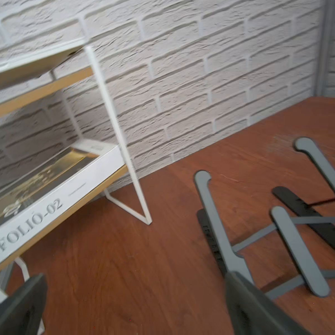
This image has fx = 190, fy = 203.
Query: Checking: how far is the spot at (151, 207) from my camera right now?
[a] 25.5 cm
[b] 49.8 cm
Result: b
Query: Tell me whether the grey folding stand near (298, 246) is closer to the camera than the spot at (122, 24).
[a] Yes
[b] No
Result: a
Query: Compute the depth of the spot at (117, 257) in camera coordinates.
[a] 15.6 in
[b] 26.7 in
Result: a
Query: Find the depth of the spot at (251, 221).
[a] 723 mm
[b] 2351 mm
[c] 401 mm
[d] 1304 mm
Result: c
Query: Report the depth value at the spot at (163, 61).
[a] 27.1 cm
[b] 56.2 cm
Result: b
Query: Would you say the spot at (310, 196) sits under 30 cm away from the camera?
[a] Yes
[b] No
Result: b
